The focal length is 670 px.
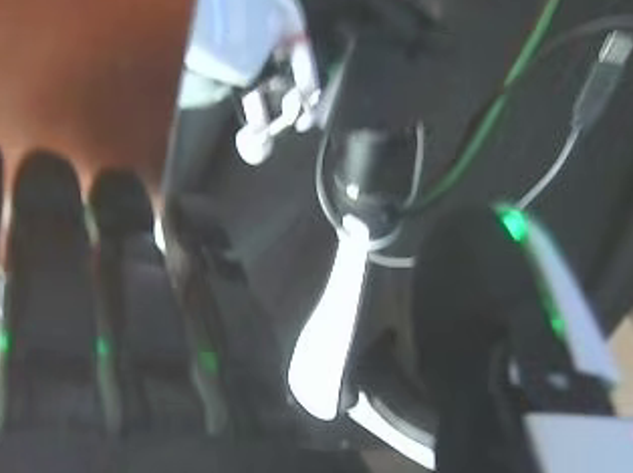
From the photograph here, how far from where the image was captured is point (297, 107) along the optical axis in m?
0.372

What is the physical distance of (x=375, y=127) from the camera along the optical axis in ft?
1.311

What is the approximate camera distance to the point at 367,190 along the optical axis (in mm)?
457

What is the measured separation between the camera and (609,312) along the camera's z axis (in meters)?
1.253

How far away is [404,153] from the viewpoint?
0.447 m
